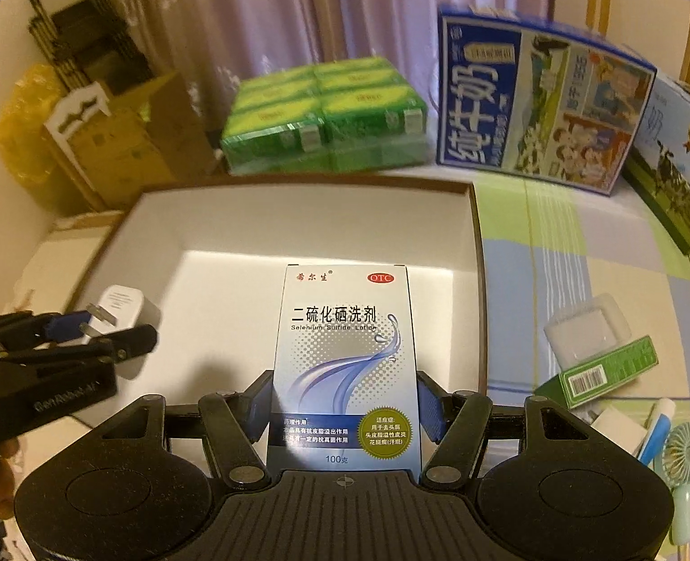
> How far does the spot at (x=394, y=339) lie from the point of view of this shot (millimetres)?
125
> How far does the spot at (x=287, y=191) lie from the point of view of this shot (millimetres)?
296
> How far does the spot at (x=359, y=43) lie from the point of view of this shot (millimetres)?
1101
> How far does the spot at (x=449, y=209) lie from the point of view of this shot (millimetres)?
274
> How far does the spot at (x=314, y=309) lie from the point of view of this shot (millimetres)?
133
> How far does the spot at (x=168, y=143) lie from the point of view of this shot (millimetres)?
890
